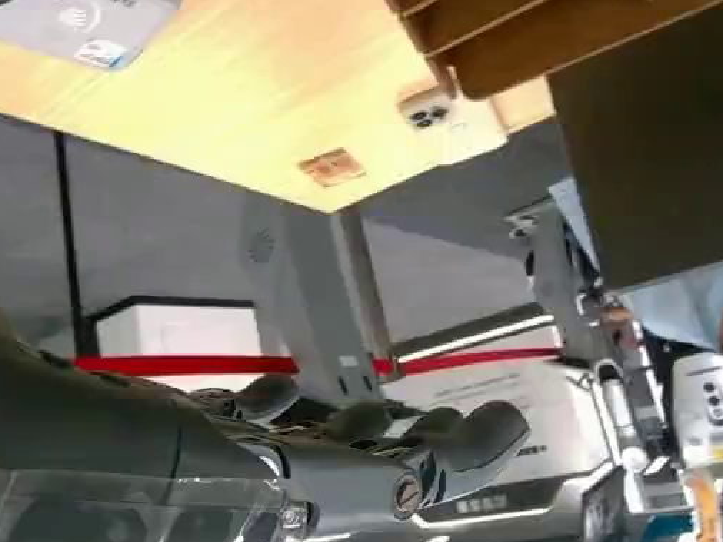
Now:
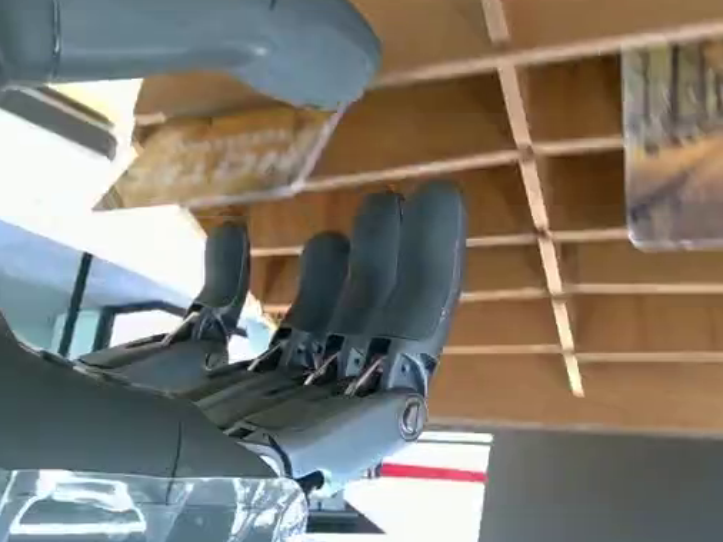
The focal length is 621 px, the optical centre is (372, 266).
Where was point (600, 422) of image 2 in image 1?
[668, 17]
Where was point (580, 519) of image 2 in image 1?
[660, 136]
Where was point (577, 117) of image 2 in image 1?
out of view
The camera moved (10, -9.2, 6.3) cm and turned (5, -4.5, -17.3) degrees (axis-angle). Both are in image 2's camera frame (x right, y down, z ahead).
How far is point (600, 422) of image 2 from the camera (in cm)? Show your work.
Match in image 1: (668, 17)
Lens distortion: small
Without the rotation = (668, 17) rotated by (-5, 4.5, 17.3) degrees = (776, 175)
Shift in y = 175 − 422 = -247 px
Pixels from centre = 175 − 266 = -91 px
Depth = (focal length × move down − pixels from centre × move ahead) / shift = (621 × (-9.2) − (-91) × 6.3) / (-247) = (-5713.2 − (-573.3)) / (-247) = -5139.9 / (-247) = 20.8 cm
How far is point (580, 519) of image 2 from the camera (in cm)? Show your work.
Match in image 1: (660, 136)
Lens distortion: small
Without the rotation = (660, 136) rotated by (-5, 4.5, 17.3) degrees = (737, 288)
Shift in y = 288 − 519 = -231 px
Pixels from centre = 288 − 266 = 22 px
Depth = (focal length × move down − pixels from centre × move ahead) / shift = (621 × (-9.2) − 22 × 6.3) / (-231) = (-5713.2 − 138.6) / (-231) = -5851.8 / (-231) = 25.3 cm
